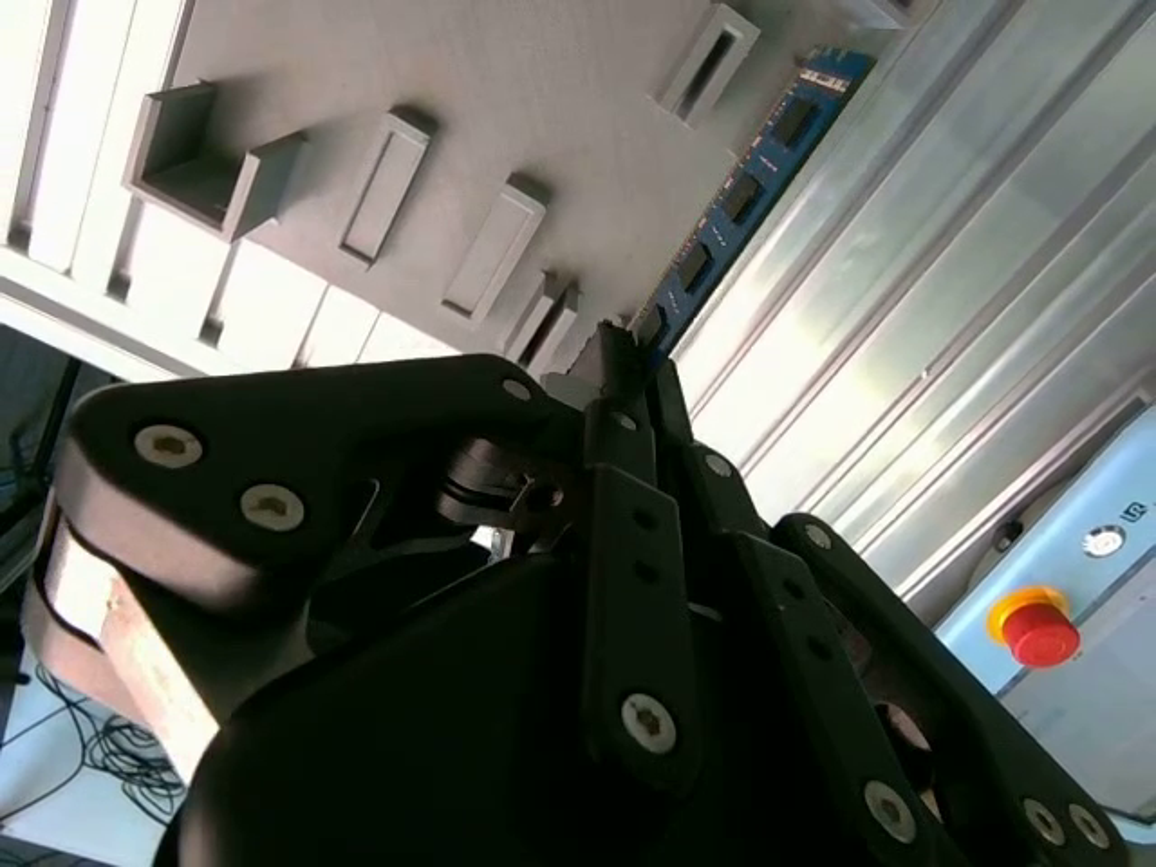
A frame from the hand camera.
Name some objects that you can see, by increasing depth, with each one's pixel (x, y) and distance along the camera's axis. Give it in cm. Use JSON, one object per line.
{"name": "gray rectangular plastic bracket", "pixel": [723, 38], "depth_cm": 22.6}
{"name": "gray rectangular plastic bracket", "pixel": [398, 150], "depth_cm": 25.2}
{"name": "gray rectangular plastic bracket", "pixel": [513, 217], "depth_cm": 26.2}
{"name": "gray rectangular plastic bracket", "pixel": [562, 318], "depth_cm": 27.0}
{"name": "gray rectangular plastic bracket", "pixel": [550, 289], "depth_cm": 27.1}
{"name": "red emergency stop button", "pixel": [1041, 636], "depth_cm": 31.2}

